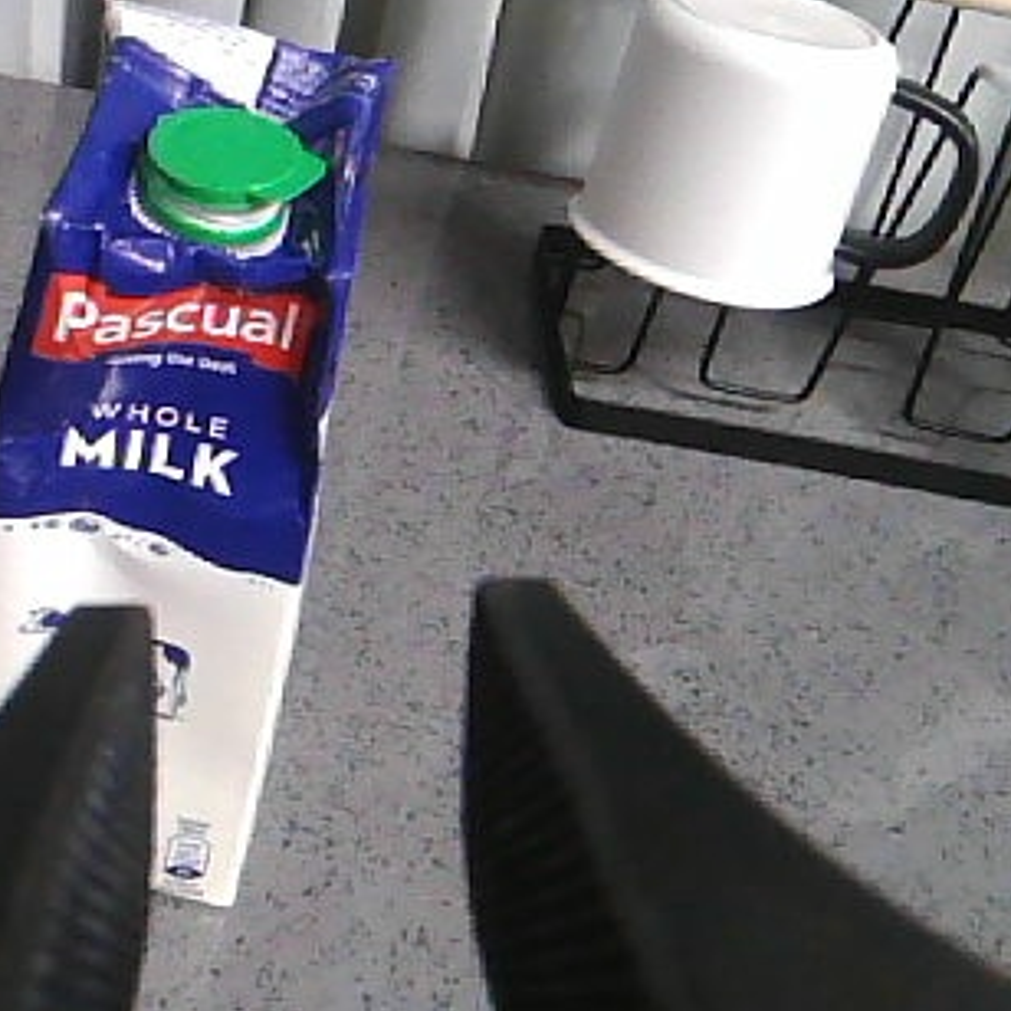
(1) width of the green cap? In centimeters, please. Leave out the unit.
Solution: 3.0
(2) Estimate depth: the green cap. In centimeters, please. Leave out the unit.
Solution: 30.8
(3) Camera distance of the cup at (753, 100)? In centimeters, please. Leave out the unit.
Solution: 51.3
